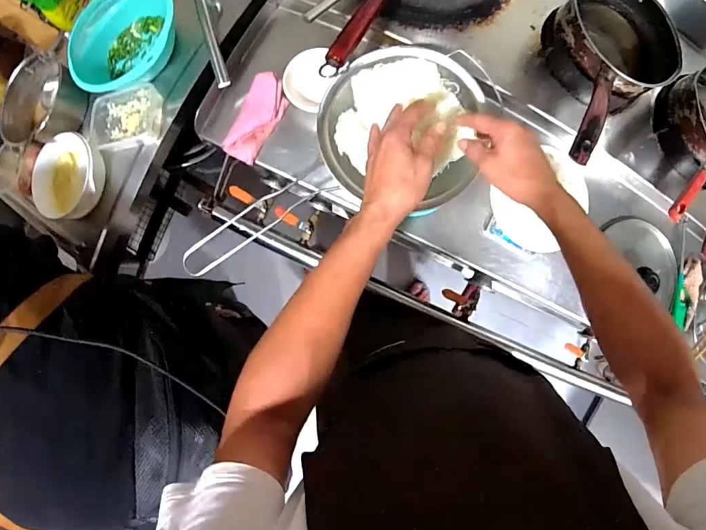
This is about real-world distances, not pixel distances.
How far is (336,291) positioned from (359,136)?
0.30 m

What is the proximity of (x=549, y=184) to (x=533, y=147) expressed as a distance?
4.4cm

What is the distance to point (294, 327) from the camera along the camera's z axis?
39.0 cm

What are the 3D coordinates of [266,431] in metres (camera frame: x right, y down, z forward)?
(-0.079, 0.144, 0.343)

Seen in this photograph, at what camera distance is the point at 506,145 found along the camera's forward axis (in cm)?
40.0

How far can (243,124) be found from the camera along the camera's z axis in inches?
26.62

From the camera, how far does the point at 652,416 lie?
0.30 meters

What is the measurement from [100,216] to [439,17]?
704 millimetres

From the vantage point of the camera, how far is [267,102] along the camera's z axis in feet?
2.17

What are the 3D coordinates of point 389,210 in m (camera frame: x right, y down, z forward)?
(0.036, -0.056, 0.424)

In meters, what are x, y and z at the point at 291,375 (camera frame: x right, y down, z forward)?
(-0.058, 0.100, 0.374)

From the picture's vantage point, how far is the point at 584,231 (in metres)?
0.36

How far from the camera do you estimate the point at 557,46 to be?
59.5 centimetres

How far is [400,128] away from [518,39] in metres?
0.41

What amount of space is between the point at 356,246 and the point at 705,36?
0.97m

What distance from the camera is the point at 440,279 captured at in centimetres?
137.2

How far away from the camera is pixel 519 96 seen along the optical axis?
2.192ft
